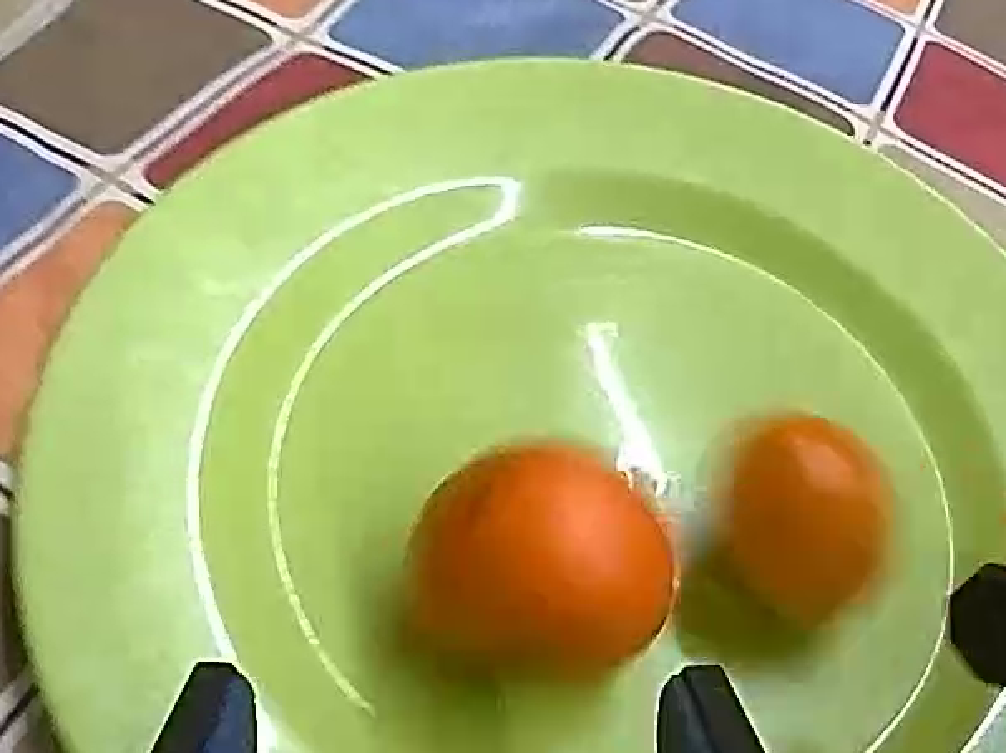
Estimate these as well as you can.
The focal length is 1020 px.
Vertical direction of the green plate located at 417,272 from the dimpled orange located at 537,564 in the frame: up
Pushing the green plate located at 417,272 to the dimpled orange located at 537,564 moves it, in depth from the camera, closer
